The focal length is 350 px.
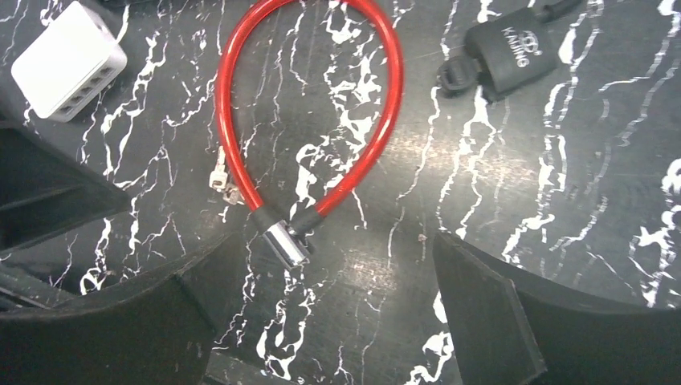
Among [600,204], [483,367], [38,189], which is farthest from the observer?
[600,204]

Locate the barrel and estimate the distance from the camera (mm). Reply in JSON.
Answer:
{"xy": [287, 243], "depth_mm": 295}

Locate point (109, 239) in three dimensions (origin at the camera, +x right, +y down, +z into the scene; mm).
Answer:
(-239, 45, 356)

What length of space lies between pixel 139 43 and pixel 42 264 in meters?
0.259

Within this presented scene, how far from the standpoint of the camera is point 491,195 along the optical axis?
0.930ft

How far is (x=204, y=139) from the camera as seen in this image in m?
0.333

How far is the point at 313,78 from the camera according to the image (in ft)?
1.020

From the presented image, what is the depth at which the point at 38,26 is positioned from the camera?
36.8cm

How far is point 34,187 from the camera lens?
185 millimetres

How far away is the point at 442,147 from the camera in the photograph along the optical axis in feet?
0.953

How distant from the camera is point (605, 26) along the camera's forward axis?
26.5 centimetres

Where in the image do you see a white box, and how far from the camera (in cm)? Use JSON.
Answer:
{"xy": [68, 59], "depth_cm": 33.6}

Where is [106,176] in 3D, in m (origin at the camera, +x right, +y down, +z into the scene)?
(-0.242, -0.021, 0.355)

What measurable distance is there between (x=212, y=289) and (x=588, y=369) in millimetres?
105

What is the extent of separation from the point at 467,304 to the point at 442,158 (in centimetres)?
19.7

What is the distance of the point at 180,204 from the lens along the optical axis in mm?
339

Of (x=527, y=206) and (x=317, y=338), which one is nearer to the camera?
(x=527, y=206)

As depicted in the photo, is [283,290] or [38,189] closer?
[38,189]

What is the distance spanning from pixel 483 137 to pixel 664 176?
0.134 m
